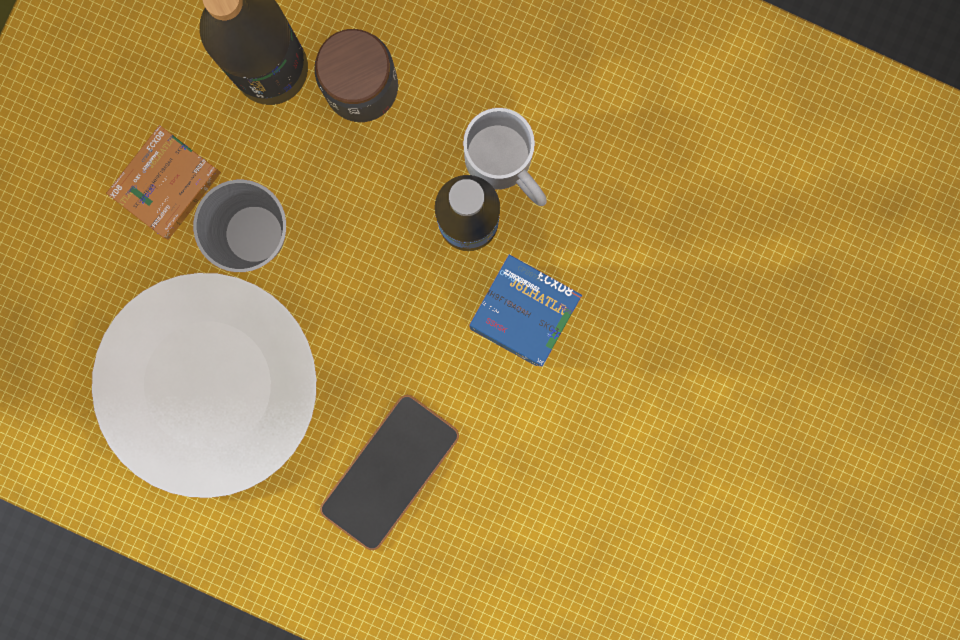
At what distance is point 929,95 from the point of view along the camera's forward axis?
158.0 cm

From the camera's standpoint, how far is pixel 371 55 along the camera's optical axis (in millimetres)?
1469

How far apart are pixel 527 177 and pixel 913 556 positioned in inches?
21.22

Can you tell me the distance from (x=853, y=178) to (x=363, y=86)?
50.0cm

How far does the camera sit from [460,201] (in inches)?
52.95

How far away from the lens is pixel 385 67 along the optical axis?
1469 millimetres

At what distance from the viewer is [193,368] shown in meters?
1.568

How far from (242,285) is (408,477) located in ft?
0.821

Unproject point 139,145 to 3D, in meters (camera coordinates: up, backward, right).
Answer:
(0.175, -1.578, -0.341)

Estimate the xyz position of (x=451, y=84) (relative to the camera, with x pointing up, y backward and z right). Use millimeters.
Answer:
(236, -1580, -29)

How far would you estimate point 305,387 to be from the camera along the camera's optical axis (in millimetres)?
1553

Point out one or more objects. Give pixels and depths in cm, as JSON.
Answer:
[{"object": "mug", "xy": [502, 151], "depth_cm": 157.4}, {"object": "bottle", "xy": [254, 48], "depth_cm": 136.9}]

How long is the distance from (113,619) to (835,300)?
122.9 cm

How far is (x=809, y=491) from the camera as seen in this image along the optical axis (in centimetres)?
156.9

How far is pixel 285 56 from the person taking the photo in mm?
1433
